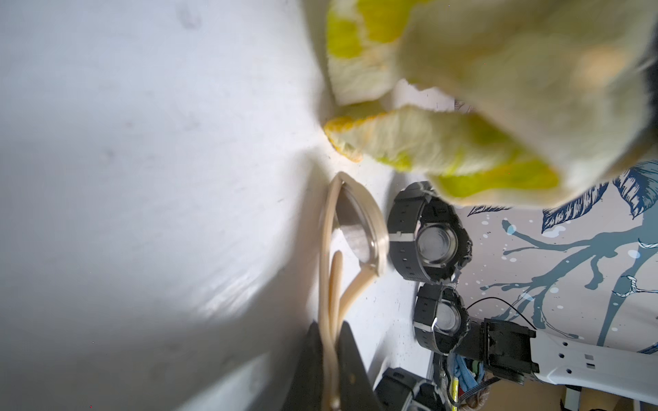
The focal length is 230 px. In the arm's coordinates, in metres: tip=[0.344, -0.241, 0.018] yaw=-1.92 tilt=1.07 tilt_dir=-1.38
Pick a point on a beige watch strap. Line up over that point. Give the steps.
Beige watch strap: pixel (336, 281)
Going straight down, the gripper lands at: (307, 324)
Offset right in the picture: about -0.005 m, ignoring height (the point only appears right of the landing spot because of the viewpoint)
Offset up in the picture: about 0.022 m
Picture right, in the arm's axes = (cos(yaw), sin(yaw)) = (cos(-1.92), sin(-1.92)) = (-0.342, -0.940)
Picture up, in the arm's axes = (-sin(yaw), cos(yaw)) = (0.940, -0.342)
Move = offset right * picture right + offset up * picture up = -0.005 * (-0.342, -0.940) + 0.022 * (0.940, -0.342) = (0.022, -0.003) m
New position = tip + move = (0.344, -0.241) + (0.022, -0.003) = (0.366, -0.244) m
Length of the move = sqrt(0.022^2 + (-0.003)^2) = 0.022 m
Lined up before the move (within 0.02 m)? 0.022 >= 0.02, so no
